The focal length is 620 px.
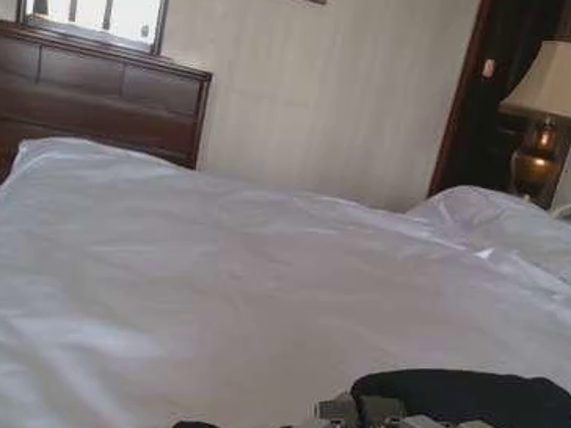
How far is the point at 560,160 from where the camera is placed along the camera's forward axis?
280.6 cm

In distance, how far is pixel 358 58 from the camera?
3.720 m

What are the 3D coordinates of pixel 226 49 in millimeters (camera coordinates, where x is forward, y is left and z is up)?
(3520, 317, 898)

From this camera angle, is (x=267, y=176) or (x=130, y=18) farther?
(x=267, y=176)

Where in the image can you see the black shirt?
(476, 402)

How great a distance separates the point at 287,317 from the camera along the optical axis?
2.294 feet

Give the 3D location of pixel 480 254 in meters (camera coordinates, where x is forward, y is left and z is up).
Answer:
(1.391, -0.447, -0.094)

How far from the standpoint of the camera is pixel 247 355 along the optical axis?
57.9 cm

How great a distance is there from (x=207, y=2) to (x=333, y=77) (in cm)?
81.4

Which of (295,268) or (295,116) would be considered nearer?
(295,268)

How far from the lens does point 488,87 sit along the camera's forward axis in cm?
376.9

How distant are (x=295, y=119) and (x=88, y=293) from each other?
3137 mm

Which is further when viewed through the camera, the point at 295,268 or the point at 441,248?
the point at 441,248

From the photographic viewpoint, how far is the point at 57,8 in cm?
322.7

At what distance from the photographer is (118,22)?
130.44 inches

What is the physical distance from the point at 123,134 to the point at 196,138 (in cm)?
34.7

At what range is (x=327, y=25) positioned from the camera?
3628mm

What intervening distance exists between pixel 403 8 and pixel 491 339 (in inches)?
128.15
